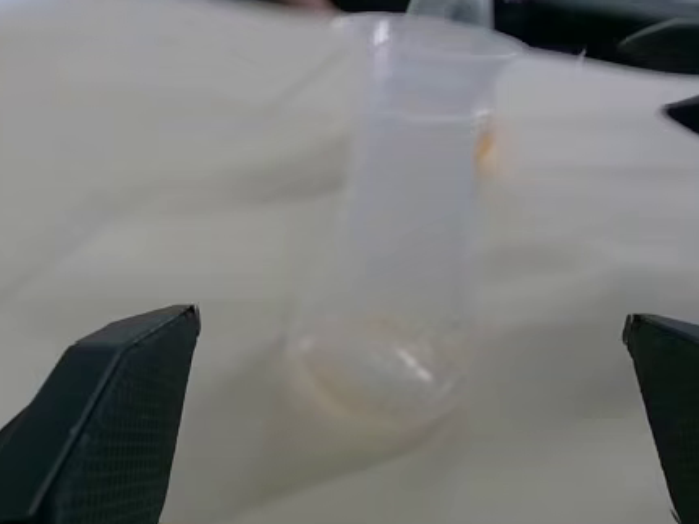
- What depth would a depth sensor at the camera report for the point at (x=112, y=330)? (Unit: meters) Use a full sentence.
- Relative to the camera, the point at (x=112, y=330) sits at a depth of 0.083 m.
- 0.15 m: is the point at (x=90, y=461) farther than that from the camera? Reply YES or NO.
- NO
- How far are the point at (x=299, y=503) and the point at (x=112, y=330) from each other? (Unit: meters) Reply in plain English.
- Straight-line distance, the point at (x=299, y=503) to the point at (x=112, y=330): 0.157 m.
- Is the point at (x=177, y=417) nearer to the point the photo was taken from than the point at (x=59, y=419)? Reply YES or NO.
- NO
- Which is nearer to us in this shot, the point at (x=299, y=503) or the point at (x=54, y=425)? Use a full sentence.
- Comparing the point at (x=299, y=503) with the point at (x=54, y=425), the nearer to the camera is the point at (x=54, y=425).
